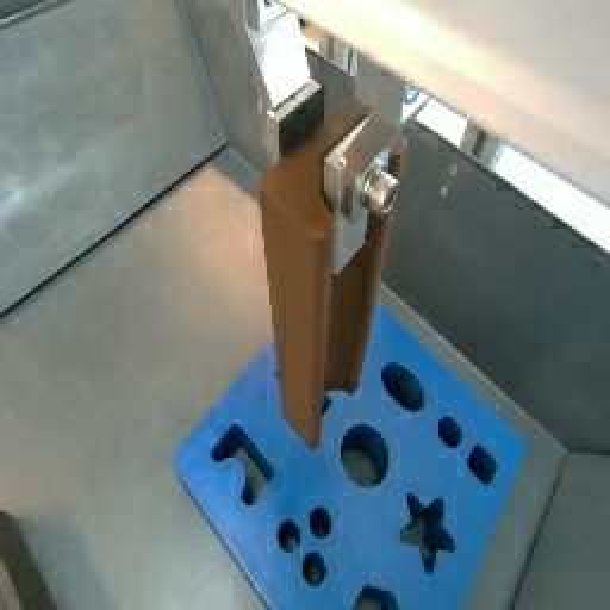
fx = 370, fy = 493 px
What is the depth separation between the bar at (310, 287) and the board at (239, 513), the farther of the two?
6.6 inches
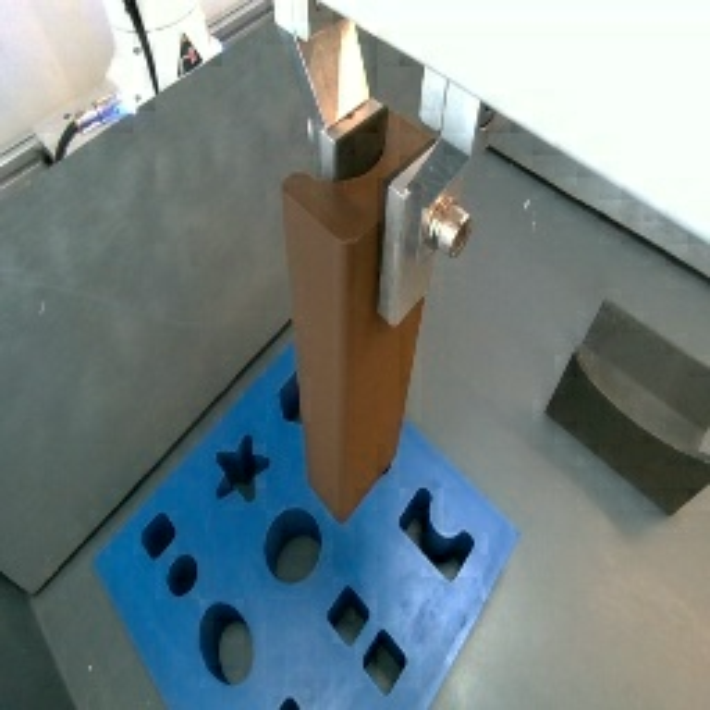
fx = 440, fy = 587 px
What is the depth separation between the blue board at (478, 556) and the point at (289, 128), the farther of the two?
4.7 inches
